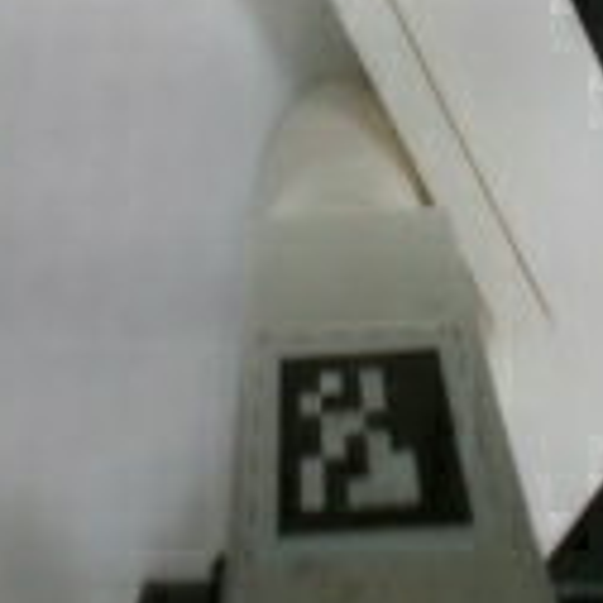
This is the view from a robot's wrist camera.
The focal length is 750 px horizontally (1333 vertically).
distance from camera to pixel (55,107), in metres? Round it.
approx. 0.15 metres
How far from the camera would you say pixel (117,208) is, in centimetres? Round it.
approx. 15 centimetres
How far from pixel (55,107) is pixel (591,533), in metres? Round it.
approx. 0.13 metres
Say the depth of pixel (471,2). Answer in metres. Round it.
approx. 0.12 metres
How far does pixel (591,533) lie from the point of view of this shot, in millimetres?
approx. 174 millimetres
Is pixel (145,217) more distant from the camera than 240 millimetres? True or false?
false
